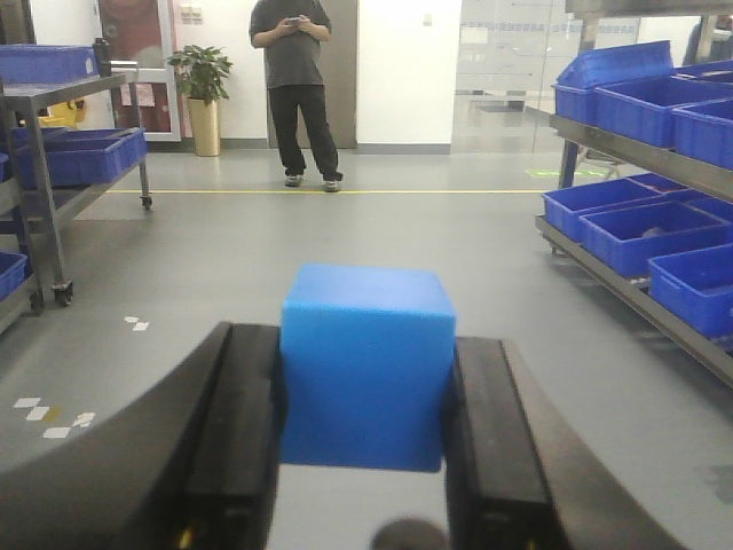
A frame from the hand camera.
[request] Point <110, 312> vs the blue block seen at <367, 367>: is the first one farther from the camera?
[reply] yes
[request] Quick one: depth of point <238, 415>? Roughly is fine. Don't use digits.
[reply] nine centimetres
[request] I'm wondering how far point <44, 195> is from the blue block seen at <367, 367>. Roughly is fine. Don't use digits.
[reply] two hundred forty-three centimetres
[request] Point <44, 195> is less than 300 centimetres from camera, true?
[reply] yes
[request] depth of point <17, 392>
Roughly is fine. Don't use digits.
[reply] one hundred seventy-five centimetres
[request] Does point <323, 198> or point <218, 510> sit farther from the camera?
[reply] point <323, 198>
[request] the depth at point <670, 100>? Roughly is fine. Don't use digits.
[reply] two hundred twenty-nine centimetres
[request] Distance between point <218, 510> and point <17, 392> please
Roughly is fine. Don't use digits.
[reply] two hundred centimetres
